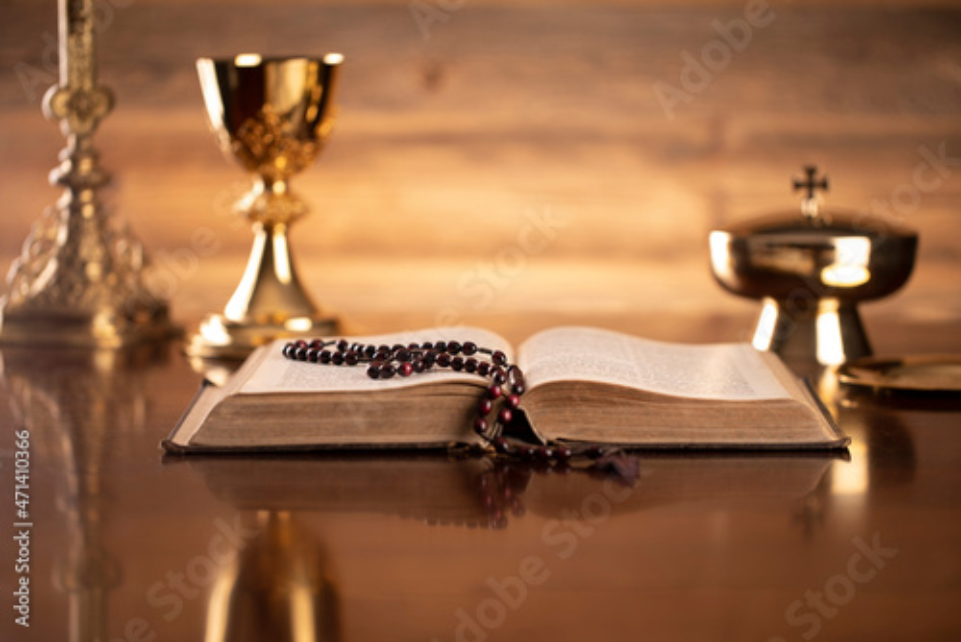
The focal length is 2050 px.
Determine the length of the chalice cup. Tell me briefly. Answer: At full length, the chalice cup measures close to 0.6ft.
what's the real distance the chalice cup at (268, 150) to the rosary at (460, 362)
Use a full sentence. Answer: distance from the chalice cup at (268, 150) to the rosary at (460, 362) is roughly 1.3ft
Between the rosary and the chalice cup, which is at greater depth? Use a full sentence. Answer: Between the rosary and the chalice cup, the object deeper in the scene is the chalice cup.
